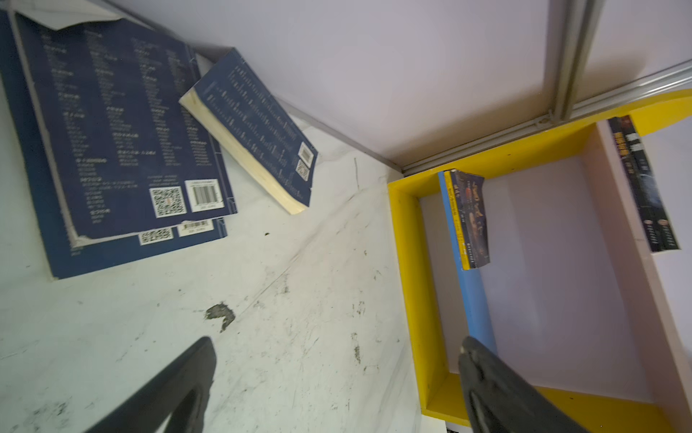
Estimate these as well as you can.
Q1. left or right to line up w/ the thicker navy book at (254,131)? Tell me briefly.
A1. It's left for the thicker navy book at (254,131).

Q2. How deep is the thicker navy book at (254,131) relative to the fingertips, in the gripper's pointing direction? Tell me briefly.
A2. Estimated 25.6 cm.

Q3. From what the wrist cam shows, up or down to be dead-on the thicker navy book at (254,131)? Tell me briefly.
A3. Shift up.

